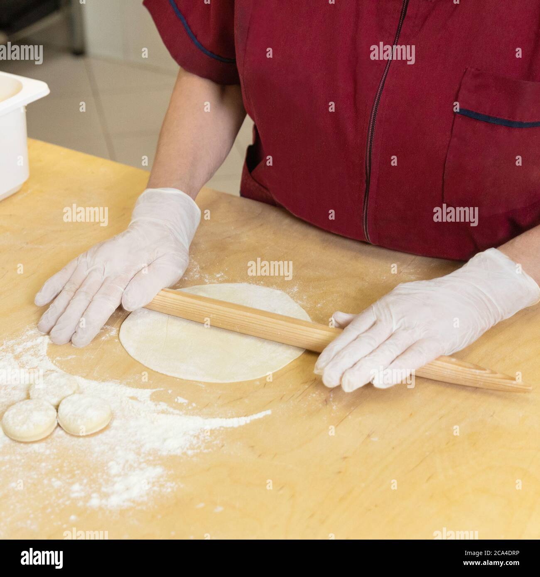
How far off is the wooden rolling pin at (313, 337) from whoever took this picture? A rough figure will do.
98 cm
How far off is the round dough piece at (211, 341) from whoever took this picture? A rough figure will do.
101 cm
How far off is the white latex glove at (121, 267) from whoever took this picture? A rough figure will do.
106 cm
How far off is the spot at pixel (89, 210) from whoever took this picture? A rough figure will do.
122 cm
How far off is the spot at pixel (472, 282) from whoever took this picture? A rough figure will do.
100 cm
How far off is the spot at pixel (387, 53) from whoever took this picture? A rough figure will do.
100 cm
